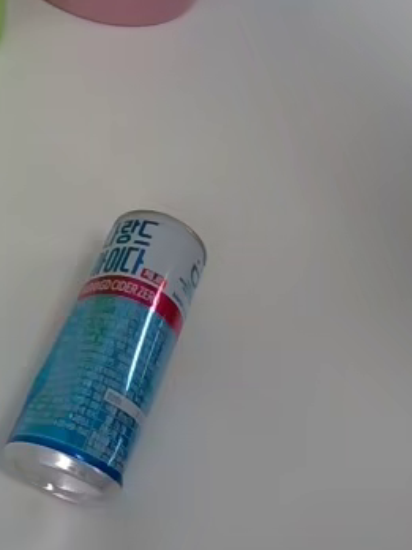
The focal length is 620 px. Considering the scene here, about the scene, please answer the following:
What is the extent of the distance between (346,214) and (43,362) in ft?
0.719

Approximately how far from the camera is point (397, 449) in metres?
0.324

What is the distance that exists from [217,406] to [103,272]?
8.8cm

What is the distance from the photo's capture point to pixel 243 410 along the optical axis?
31.1 cm

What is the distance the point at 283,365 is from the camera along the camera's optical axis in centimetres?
33.1

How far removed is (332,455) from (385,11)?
0.418 meters

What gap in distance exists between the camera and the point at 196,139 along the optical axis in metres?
0.409

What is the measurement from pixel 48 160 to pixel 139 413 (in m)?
0.179

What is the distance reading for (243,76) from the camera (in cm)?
45.7

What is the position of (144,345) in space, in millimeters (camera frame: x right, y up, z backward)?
(-26, -30, -264)

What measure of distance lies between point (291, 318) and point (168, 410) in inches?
3.65

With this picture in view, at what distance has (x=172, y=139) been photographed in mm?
403

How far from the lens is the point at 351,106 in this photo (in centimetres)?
47.4

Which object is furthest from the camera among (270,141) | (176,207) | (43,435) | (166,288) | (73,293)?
(270,141)

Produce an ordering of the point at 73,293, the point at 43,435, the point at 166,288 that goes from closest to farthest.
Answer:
the point at 43,435 < the point at 166,288 < the point at 73,293

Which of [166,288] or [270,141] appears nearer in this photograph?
[166,288]

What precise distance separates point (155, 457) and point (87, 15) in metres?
0.309

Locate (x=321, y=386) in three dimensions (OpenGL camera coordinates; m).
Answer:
(0.062, -0.060, -0.331)

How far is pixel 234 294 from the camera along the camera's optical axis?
348 millimetres

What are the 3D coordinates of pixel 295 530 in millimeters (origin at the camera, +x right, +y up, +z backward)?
(43, -121, -286)

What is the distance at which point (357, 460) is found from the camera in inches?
12.36

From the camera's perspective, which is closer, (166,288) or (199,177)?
(166,288)

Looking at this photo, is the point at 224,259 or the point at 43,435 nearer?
the point at 43,435
